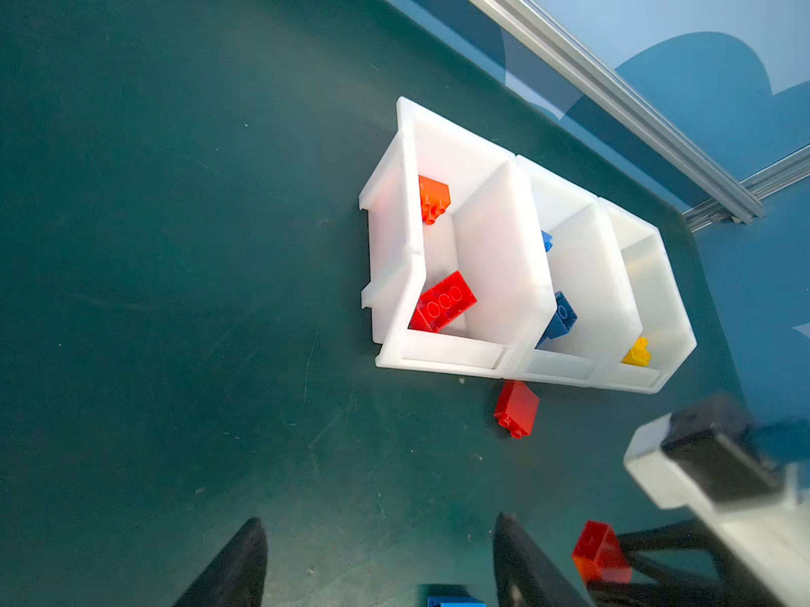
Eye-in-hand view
Prompt: In this wrist-cam shot, should you move up or down to point straight at the held red brick located at (602, 552)?
Response: down

Prompt: Is the held red brick located at (602, 552) located on the left relative to the gripper in this image? Answer yes or no.
Response: no

Prompt: What is the distance that the fingertips are from the loose red brick located at (516, 409)?
Response: about 23.3 cm

